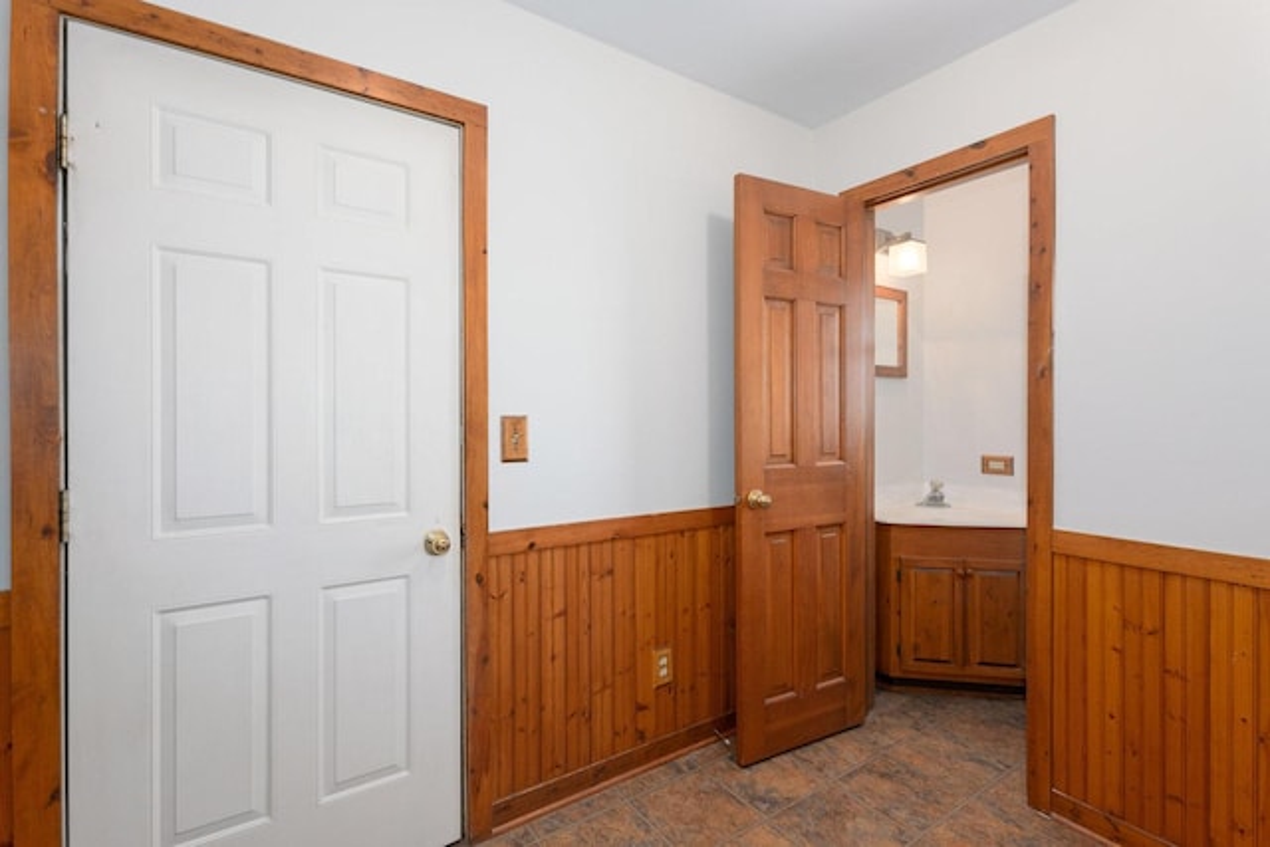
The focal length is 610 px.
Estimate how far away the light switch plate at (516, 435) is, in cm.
189.1
